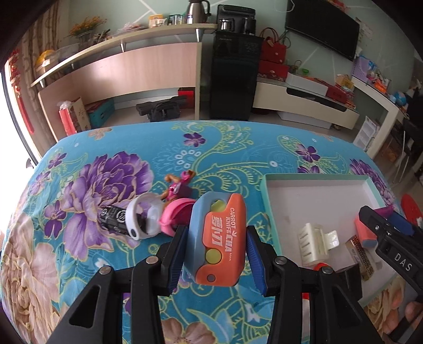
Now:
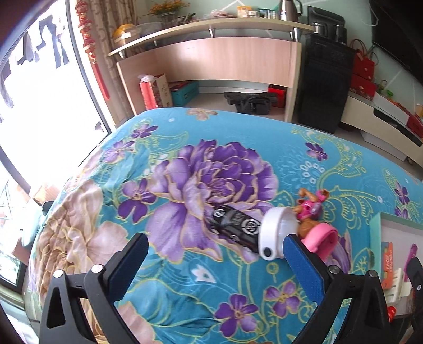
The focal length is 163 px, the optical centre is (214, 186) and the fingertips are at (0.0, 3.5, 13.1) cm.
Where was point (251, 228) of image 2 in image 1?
[122, 217]
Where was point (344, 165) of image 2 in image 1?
[225, 144]
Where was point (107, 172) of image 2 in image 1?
[33, 203]
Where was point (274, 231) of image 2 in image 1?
[132, 215]
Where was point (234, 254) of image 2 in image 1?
[122, 243]
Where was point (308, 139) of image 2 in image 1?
[187, 130]
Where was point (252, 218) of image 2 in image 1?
[123, 210]
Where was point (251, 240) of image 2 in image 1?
[124, 227]
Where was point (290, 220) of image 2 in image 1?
[158, 203]
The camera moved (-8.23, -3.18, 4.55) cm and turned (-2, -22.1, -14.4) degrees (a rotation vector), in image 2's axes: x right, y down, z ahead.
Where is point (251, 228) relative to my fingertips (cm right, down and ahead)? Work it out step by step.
Match in image 1: (122, 217)
Lens distortion: too large to triangulate
Depth by eye ≈ 16.1 cm
Right of the camera ≈ 3.8 cm
Down from the camera ≈ 4.3 cm
From the fingertips = (right, down, depth) - fingertips = (3.8, 4.3, 16.1) - (0.0, 3.5, 13.1) = (3.8, 0.8, 3.0) cm
Between the fingers? no
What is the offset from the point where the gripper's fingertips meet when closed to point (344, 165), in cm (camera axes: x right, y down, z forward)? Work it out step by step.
Match in image 1: (225, 144)
Lens distortion: too large to triangulate
Depth by eye ≈ 22.3 cm
Right of the camera ≈ 23.4 cm
Down from the camera ≈ -3.8 cm
From the fingertips = (right, down, depth) - fingertips = (23.4, -3.8, 22.3) - (0.0, 3.5, 13.1) = (23.4, -7.3, 9.2) cm
Between the fingers? no
